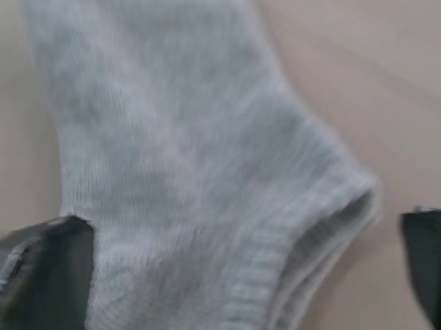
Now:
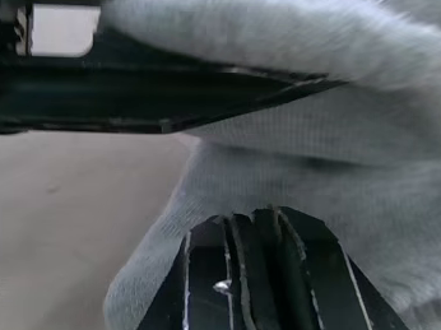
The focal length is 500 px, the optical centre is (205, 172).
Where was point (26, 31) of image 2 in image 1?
out of view
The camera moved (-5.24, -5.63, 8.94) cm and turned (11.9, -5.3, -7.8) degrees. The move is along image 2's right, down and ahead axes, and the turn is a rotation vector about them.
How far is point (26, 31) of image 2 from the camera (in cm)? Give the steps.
Same point in image 1: out of view, so can't triangulate
Depth ≈ 11.0 cm
